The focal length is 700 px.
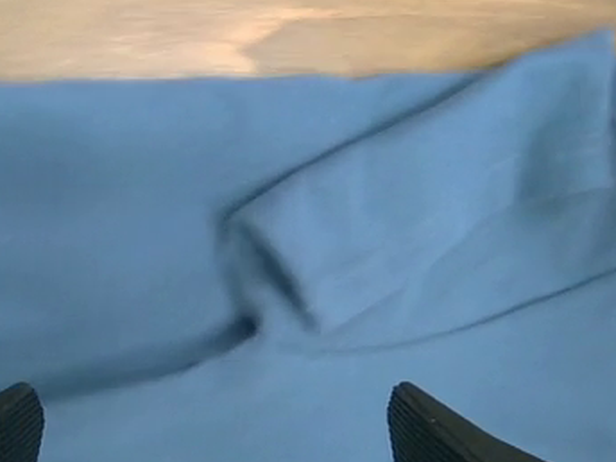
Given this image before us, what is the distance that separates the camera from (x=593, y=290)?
0.358 metres

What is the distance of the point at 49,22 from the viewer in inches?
8.83

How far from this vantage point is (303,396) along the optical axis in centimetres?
27.4

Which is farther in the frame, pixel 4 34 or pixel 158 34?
pixel 158 34

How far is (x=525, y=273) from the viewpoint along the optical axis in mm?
336

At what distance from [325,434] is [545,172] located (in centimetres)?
15.8

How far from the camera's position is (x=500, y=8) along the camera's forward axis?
12.87 inches

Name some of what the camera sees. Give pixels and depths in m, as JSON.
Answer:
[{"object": "folded sleeve", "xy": [432, 178], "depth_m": 0.304}]

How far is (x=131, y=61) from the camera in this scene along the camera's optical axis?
23.9 centimetres

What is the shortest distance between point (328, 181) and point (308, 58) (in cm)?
4.7

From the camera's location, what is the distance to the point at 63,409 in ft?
0.743

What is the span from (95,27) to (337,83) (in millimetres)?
94

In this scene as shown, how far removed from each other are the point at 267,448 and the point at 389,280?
8.5 cm

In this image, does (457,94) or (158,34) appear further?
(457,94)

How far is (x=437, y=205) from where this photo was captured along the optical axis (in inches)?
12.11

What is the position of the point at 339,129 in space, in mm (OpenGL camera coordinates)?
(11, 39, -280)

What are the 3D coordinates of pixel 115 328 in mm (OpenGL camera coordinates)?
(-66, -33, -234)
